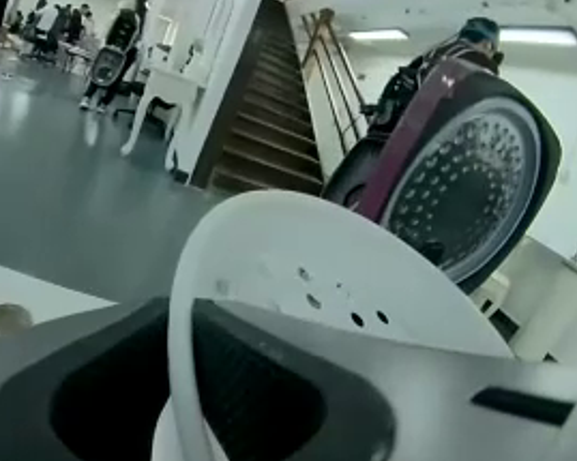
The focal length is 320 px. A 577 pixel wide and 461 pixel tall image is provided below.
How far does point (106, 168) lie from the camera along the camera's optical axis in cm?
204.9

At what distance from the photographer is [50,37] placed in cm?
351.4

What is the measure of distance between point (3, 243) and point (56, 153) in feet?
3.54

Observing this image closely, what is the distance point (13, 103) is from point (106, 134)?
945mm

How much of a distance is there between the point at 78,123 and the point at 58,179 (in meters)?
1.15

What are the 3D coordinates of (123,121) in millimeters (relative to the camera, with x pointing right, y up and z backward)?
(-1749, 1156, -3034)

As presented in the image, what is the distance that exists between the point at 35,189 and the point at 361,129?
2852 mm

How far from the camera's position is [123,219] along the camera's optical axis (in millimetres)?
1693

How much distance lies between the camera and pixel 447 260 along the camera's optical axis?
40.9cm

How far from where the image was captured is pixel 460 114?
277mm

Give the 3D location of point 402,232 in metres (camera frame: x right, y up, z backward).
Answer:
(0.116, -0.004, -0.349)

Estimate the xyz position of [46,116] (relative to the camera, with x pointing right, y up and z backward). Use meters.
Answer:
(-2.090, 0.938, -2.165)

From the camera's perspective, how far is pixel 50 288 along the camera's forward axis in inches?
15.52

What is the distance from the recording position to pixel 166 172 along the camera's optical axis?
2477 mm

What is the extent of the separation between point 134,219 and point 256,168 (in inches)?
55.22

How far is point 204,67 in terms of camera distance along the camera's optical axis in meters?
2.29

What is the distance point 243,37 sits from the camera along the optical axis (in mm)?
1997

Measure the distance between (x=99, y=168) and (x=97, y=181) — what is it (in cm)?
21.1
